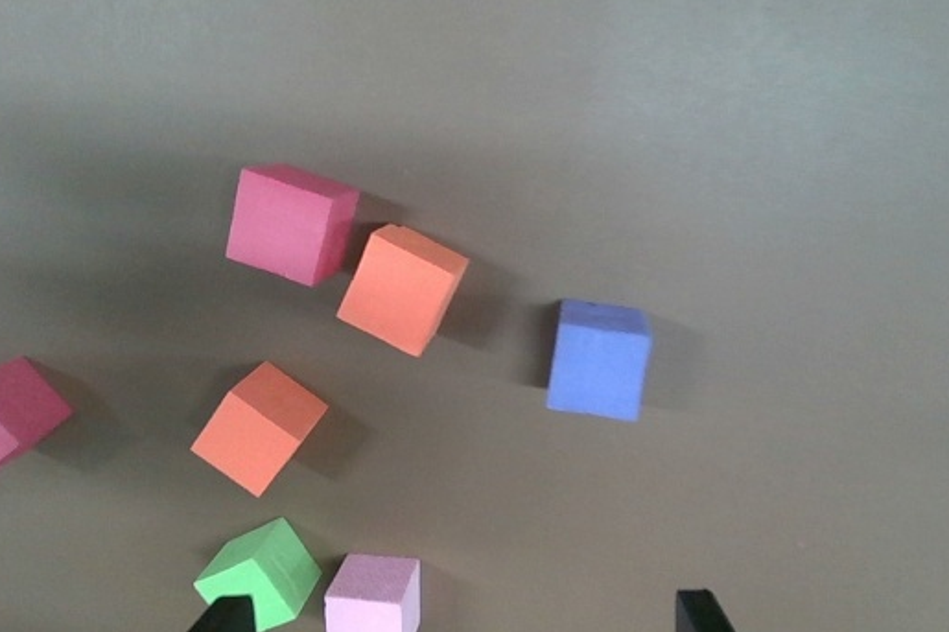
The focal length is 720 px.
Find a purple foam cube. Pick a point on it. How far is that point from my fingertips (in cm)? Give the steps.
Where the fingertips would meet: at (467, 601), depth ≈ 16.4 cm
Purple foam cube: at (373, 596), depth ≈ 53.0 cm
Forward = object depth − fingertip depth = 53.0 − 16.4 = 36.6 cm
Right of the fingertips ≈ -9.5 cm
Down from the fingertips ≈ 13.0 cm
Straight-line distance = √(forward² + right² + down²) = √(36.6² + (-9.5)² + 13.0²) = 40.0 cm
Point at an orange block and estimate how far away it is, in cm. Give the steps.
Position in the image: (406, 282)
Edges: (359, 266), (445, 309)
Span in the image = √((445 − 359)² + (309 − 266)²) = 96 px
Physical span ≈ 6.0 cm
Distance = focal length × physical span / span in the image = 720 × 6.0 / 96 = 45.0 cm
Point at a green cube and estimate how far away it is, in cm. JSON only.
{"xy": [266, 564], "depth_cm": 53.4}
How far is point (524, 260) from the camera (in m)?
0.499
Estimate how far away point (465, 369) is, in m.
0.528
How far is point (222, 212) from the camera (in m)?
0.511
